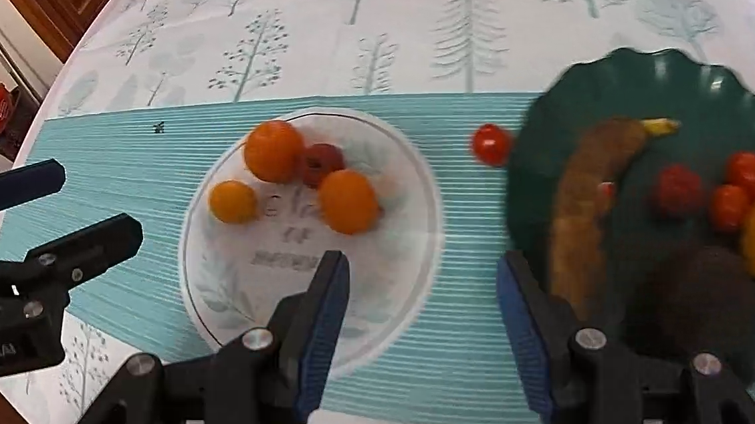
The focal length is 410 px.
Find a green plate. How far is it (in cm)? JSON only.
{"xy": [723, 118], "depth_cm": 24.2}
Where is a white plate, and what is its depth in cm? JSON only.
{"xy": [237, 272], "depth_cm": 25.7}
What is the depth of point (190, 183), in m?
0.302
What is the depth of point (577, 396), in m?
0.062
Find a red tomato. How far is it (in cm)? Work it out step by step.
Location: (493, 142)
Edge pixels: (484, 164), (497, 125)
Apparent size = √((497 − 484)² + (164 − 125)²) = 41 px
True size ≈ 2.6 cm
Depth = focal length × true size / apparent size = 410 × 2.6 / 41 = 26.0 cm
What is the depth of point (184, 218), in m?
0.286
